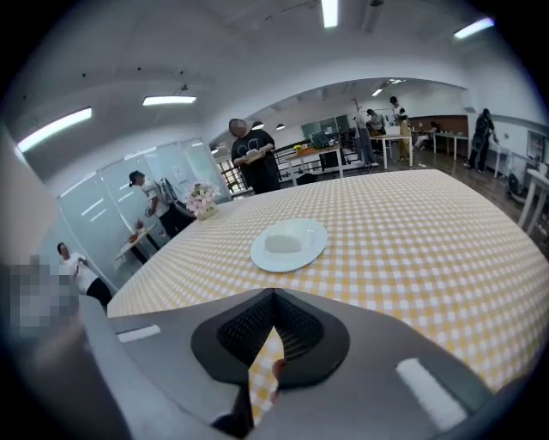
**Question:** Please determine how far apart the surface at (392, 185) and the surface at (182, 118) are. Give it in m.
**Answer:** 4.79 meters

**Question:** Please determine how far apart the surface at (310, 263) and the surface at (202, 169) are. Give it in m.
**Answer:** 4.33 meters

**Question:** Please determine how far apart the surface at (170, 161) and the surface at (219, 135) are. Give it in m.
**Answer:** 1.69 meters

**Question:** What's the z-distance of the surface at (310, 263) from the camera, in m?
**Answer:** 0.21 meters

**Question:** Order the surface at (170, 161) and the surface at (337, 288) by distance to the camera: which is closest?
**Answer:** The surface at (337, 288)

